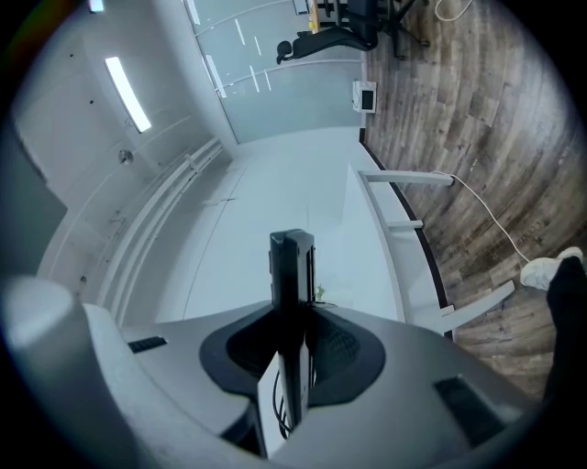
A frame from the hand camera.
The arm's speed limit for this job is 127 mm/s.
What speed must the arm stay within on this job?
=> 127 mm/s
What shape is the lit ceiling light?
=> It is a long, narrow rectangle.
Which one is closer to the lens, the spot at pixel (291, 271) or the spot at pixel (207, 171), in this image?
=> spot at pixel (291, 271)
For this image, determine the depth of the spot at pixel (352, 294). [centimetres] Just the number.
=> 86.4
Does the spot at pixel (374, 256) lie beyond 72 cm of the camera? Yes or no?
=> No.
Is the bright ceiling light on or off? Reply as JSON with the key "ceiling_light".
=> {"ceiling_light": "on"}
The spot at pixel (384, 308) and the spot at pixel (193, 308): which of them is farther from the lens?
=> spot at pixel (193, 308)
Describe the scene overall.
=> This is a sideways wide-angle view of an office-like room with white walls, a glass partition and a wood-look floor. A pale surface and a dark device fill the foreground, a black chair stands by the glass, and someone's foot shows at one edge.
